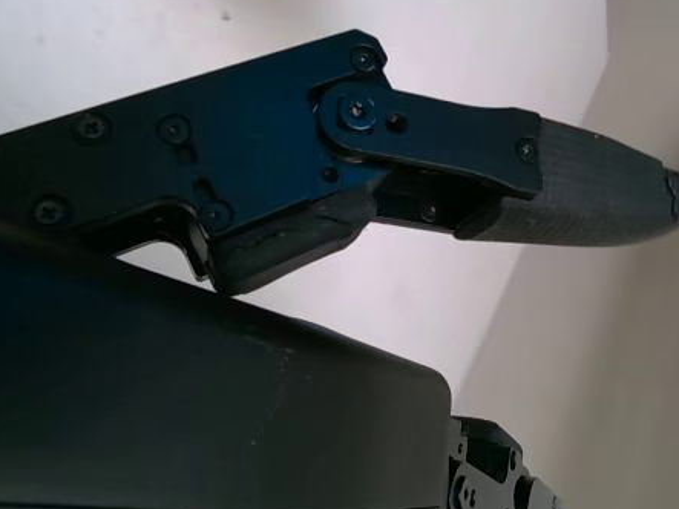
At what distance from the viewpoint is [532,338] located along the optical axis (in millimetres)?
833

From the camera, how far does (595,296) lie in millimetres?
844

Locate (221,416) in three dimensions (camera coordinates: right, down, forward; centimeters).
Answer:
(-1.2, 1.7, 6.6)

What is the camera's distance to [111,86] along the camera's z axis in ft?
0.828

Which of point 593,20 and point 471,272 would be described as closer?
point 471,272

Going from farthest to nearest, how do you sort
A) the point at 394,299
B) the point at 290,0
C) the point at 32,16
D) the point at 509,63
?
1. the point at 509,63
2. the point at 394,299
3. the point at 290,0
4. the point at 32,16

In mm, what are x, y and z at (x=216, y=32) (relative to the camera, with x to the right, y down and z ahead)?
(-58, -106, 289)

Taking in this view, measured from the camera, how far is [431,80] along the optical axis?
46.9 cm

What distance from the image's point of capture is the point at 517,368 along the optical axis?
818mm

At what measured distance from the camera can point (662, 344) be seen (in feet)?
2.565

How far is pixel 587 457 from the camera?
729 mm

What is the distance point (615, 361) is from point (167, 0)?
2.405 ft

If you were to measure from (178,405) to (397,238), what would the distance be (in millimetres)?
409

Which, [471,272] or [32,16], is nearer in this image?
[32,16]

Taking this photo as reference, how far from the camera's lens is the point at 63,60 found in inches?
9.20

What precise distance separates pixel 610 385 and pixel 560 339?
90mm

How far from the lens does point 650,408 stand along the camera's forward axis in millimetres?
740

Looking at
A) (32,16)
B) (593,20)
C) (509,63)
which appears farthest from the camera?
(593,20)

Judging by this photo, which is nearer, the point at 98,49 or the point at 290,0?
the point at 98,49

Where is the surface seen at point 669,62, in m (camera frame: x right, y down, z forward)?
(0.591, -0.345, 1.009)

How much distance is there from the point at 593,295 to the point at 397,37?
581 mm

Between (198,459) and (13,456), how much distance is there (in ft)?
0.057

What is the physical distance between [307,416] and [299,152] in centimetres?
3.7
